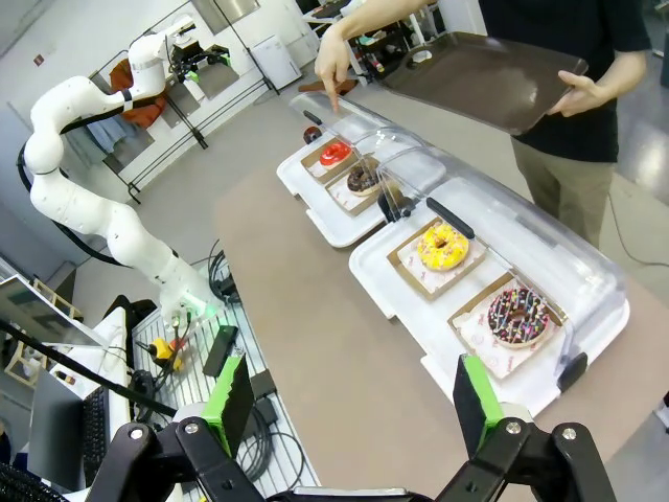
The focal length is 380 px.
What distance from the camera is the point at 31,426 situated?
723mm

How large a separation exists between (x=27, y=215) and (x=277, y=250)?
13.720 feet

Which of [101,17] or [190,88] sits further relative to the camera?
[190,88]

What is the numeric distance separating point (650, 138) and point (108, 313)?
290.1cm

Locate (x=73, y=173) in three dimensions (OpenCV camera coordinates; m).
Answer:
(-2.811, -0.906, 3.249)

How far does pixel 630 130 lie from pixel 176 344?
243.9 centimetres

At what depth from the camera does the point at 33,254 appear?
352.2 cm

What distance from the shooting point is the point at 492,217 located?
662mm

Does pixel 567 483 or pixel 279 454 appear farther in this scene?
pixel 279 454

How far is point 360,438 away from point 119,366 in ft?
2.850

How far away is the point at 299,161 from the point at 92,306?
3.073 meters

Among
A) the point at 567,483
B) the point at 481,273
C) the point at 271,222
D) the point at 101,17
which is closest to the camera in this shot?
the point at 567,483

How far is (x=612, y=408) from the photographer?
0.398 meters

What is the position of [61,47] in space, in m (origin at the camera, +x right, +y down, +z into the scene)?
(-2.795, -2.118, 2.626)

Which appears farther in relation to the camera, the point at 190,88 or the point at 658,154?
the point at 190,88

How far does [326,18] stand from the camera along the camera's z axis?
257.1 centimetres

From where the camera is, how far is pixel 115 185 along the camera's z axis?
360.4 centimetres

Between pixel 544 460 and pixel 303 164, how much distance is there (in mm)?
1029

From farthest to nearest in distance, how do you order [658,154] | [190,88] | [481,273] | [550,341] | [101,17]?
1. [190,88]
2. [101,17]
3. [658,154]
4. [481,273]
5. [550,341]

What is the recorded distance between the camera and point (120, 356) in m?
1.060

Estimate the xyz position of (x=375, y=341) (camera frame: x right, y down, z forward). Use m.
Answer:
(0.061, 0.141, 0.639)

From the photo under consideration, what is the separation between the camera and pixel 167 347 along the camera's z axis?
1020 millimetres

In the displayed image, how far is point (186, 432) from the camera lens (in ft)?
0.290
